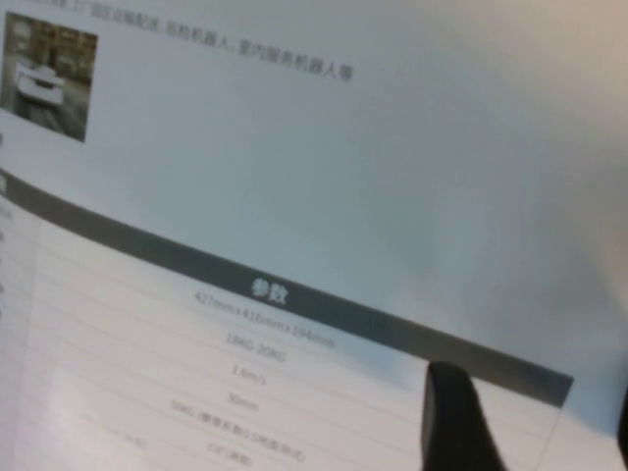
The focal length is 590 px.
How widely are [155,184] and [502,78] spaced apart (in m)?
0.09

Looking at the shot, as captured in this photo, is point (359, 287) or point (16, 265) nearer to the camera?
point (359, 287)

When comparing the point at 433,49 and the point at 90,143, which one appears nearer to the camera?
the point at 433,49

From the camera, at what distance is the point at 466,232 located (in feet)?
0.43

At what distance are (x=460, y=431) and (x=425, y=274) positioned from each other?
5.2 centimetres

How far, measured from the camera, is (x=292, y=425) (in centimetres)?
15.3

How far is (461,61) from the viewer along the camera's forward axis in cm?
12.5

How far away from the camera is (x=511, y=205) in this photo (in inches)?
4.95

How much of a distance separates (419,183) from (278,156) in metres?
0.04

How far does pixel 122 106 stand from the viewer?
15.8 cm

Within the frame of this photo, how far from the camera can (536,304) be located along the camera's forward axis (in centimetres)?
12.7

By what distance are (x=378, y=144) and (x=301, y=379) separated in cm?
6.1

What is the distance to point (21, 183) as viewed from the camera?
0.18 meters

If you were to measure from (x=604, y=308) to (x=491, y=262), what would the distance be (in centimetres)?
2.4

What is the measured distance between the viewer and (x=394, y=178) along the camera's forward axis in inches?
5.28

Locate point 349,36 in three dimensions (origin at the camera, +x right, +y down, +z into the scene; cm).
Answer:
(0.8, -4.7, 13.3)

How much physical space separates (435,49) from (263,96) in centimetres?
4.1

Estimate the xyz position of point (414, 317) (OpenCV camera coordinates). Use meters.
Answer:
(0.024, 0.016, 0.137)

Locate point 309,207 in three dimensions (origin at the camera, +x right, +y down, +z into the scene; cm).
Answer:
(-0.1, -1.0, 14.2)

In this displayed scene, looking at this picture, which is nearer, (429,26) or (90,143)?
(429,26)

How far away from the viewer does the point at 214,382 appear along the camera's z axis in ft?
0.52
